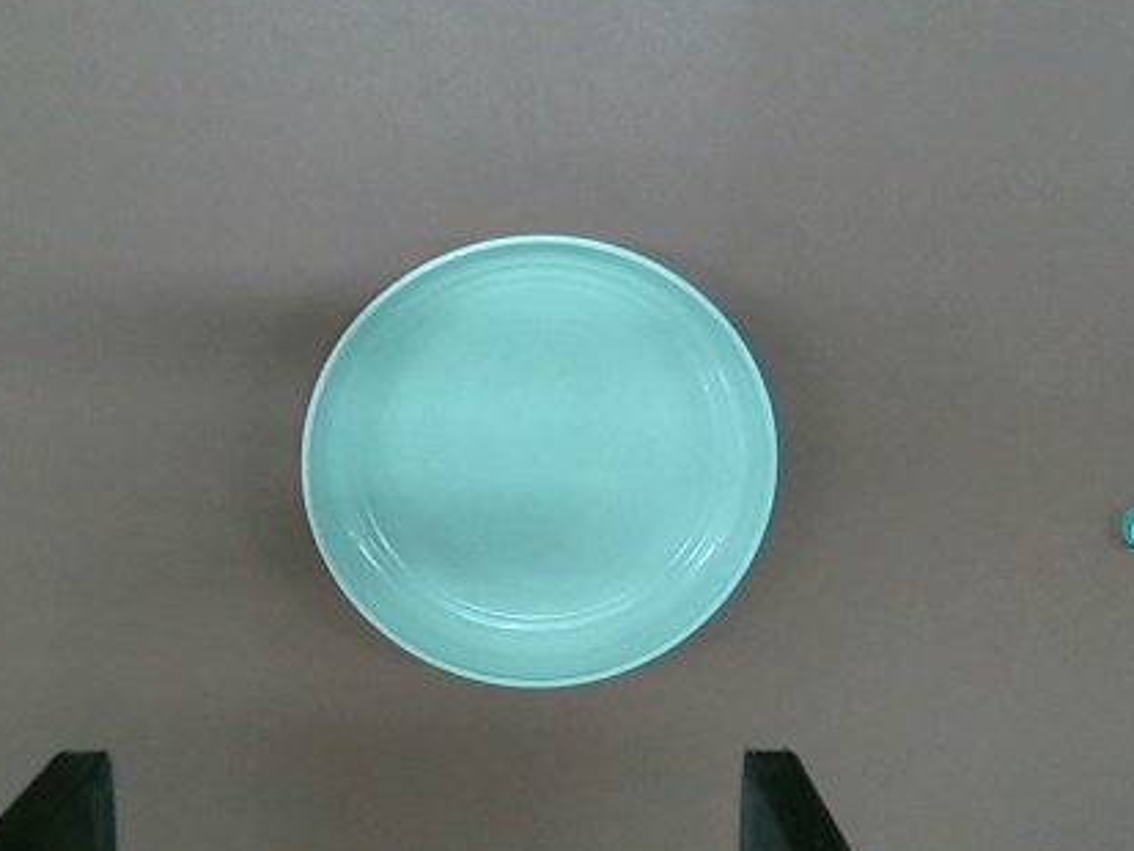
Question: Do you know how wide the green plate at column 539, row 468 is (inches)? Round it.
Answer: 8in

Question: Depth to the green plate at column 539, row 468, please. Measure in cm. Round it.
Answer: 47cm

